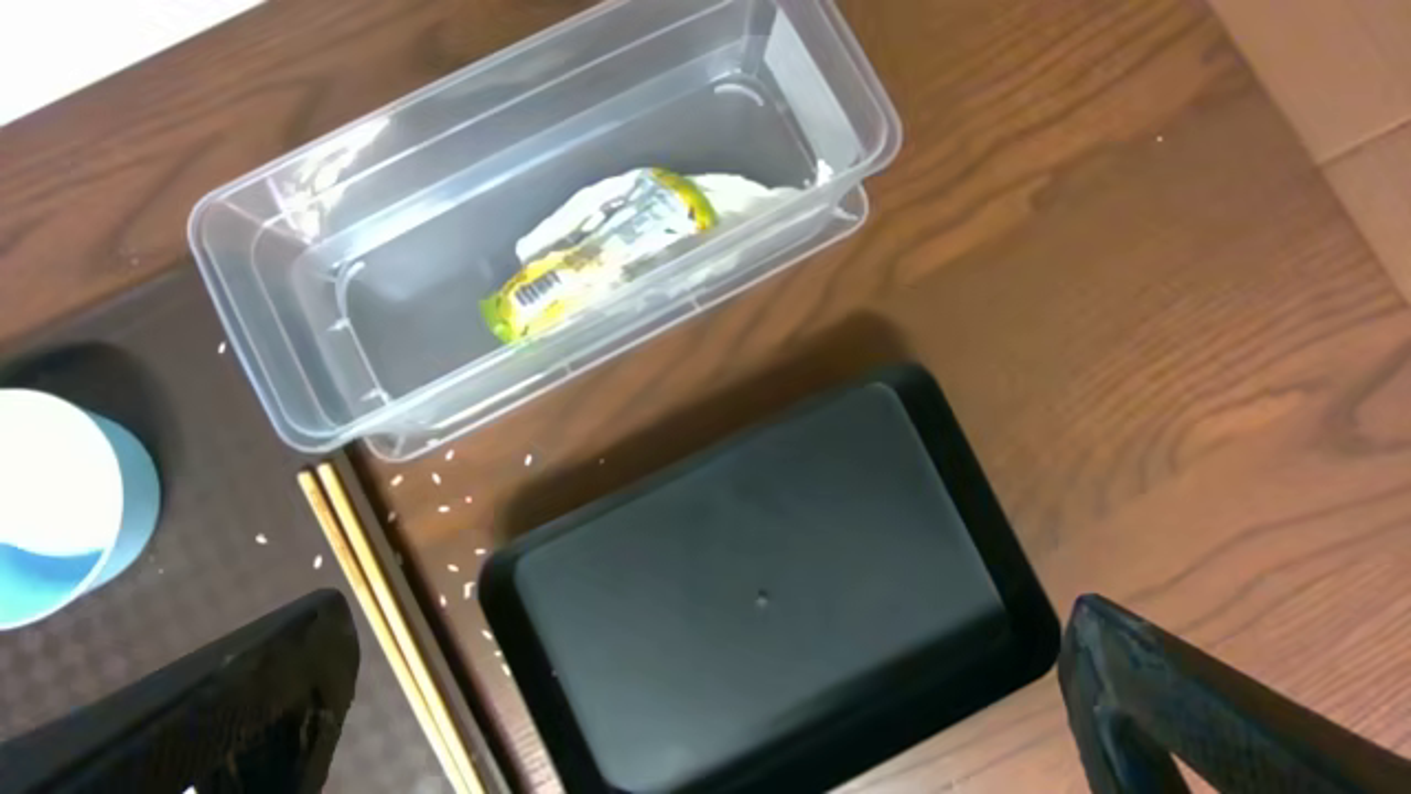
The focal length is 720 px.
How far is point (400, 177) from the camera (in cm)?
38.5
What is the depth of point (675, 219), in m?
0.396
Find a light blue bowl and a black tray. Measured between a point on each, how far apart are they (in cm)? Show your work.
Light blue bowl: at (47, 583), depth: about 38.6 cm
Black tray: at (777, 609), depth: about 40.6 cm
Difference in the image plane: about 40.0 cm
Depth difference = 40.6 - 38.6 = 2.0 cm
Straight-line distance = sqrt(difference in the image plane^2 + depth difference^2) = sqrt(40.0^2 + 2.0^2) = 40.0 cm
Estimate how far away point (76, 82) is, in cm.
42.8
